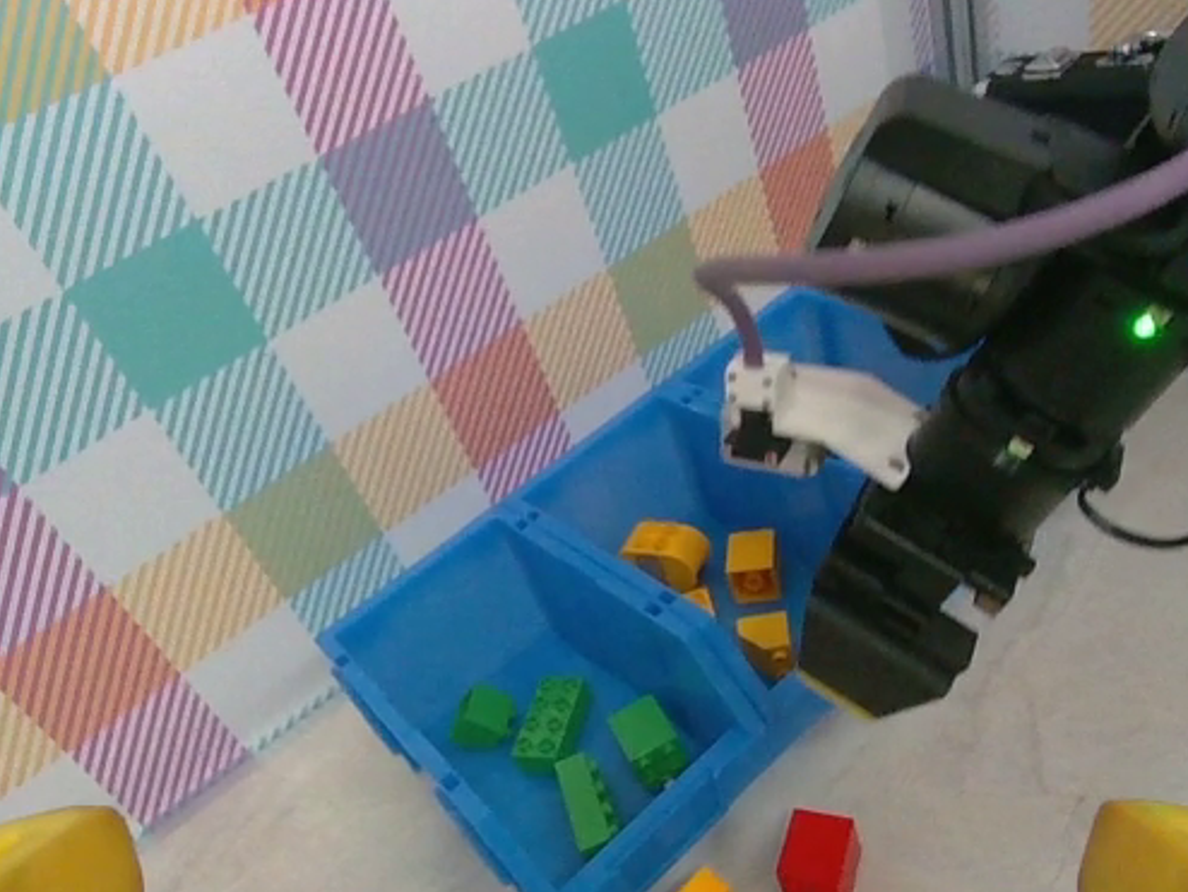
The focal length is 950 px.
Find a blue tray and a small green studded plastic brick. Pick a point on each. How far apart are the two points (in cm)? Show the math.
Blue tray: at (525, 599), depth ≈ 66.3 cm
Small green studded plastic brick: at (486, 712), depth ≈ 62.0 cm
Gap in the image plane ≈ 7.3 cm
Depth gap = 66.3 - 62.0 = 4.3 cm
Distance = √(gap in the image plane² + depth gap²) = √(7.3² + 4.3²) = 8.5 cm
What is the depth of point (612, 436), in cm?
67.1
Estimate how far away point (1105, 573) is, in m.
0.59
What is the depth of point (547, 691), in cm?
62.2
